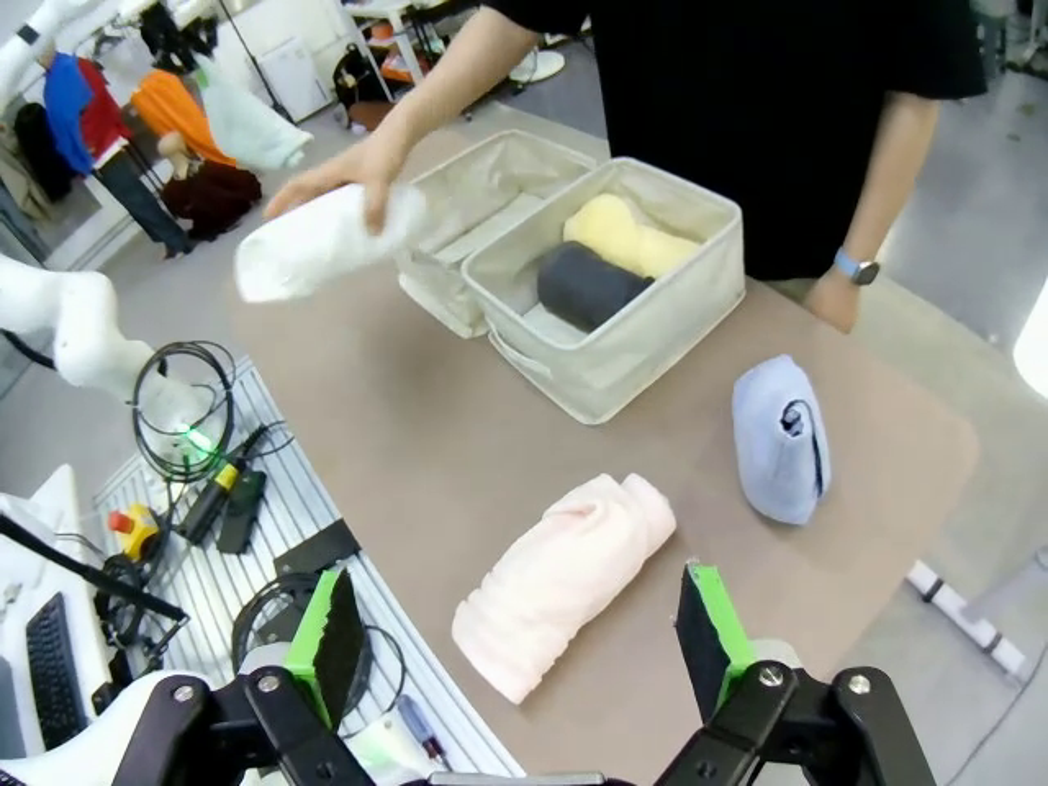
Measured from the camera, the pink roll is 0.50 m away.
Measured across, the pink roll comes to 0.10 m.
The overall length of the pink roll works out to 0.24 m.
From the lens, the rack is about 2.99 m away.
